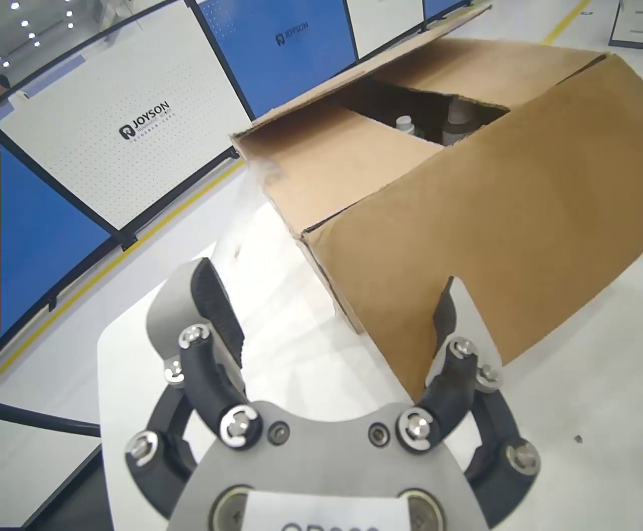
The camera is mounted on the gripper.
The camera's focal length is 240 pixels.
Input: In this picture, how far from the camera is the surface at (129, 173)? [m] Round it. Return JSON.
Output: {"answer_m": 1.7}
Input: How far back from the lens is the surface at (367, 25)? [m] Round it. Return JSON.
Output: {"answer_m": 2.4}
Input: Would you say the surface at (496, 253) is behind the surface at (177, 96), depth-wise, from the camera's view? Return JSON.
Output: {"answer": false}
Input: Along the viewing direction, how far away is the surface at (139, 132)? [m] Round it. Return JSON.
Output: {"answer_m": 1.7}
